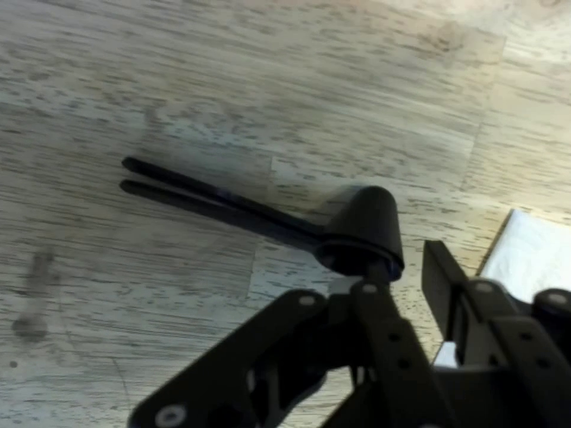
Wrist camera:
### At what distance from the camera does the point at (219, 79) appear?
~16.8 cm.

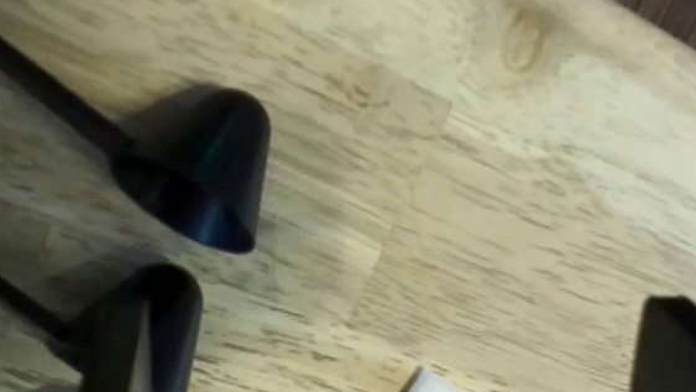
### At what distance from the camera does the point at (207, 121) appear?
~18.9 cm.

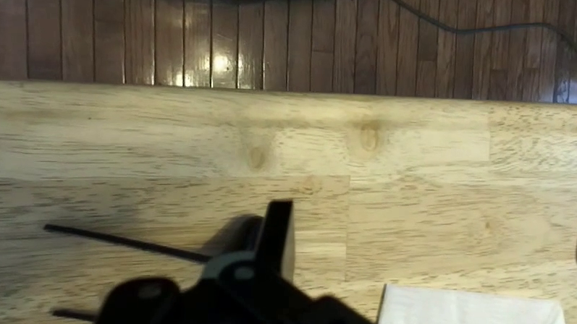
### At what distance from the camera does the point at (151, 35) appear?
~113.9 cm.

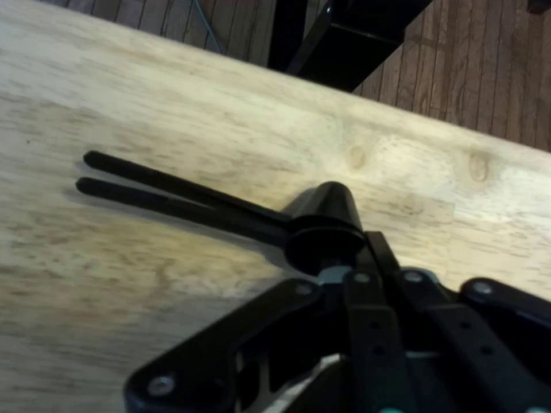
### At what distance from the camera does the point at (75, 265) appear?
~16.4 cm.

